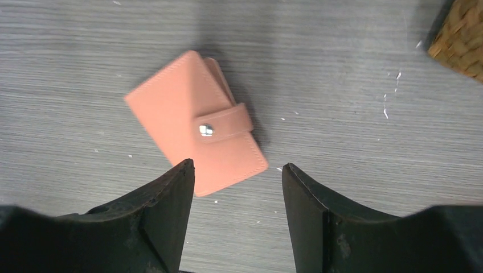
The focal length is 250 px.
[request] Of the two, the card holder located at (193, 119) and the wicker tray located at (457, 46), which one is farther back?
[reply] card holder
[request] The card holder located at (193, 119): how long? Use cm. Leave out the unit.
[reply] 10.6
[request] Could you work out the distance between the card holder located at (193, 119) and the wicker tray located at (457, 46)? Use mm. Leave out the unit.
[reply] 168
